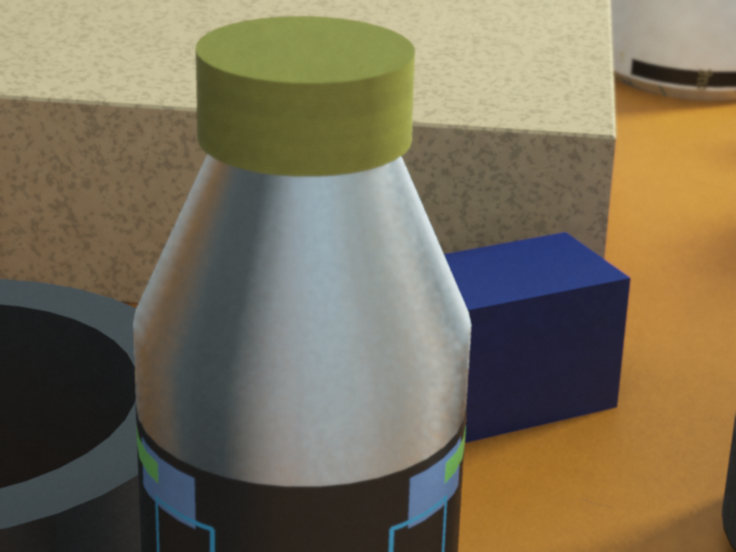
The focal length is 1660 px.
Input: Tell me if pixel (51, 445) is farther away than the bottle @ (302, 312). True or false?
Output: True
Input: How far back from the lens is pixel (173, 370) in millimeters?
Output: 229mm
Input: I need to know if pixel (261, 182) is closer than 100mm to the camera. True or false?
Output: False
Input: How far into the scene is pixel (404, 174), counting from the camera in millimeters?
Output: 233mm
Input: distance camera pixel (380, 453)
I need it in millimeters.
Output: 230mm
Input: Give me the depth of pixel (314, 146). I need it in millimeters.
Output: 218mm
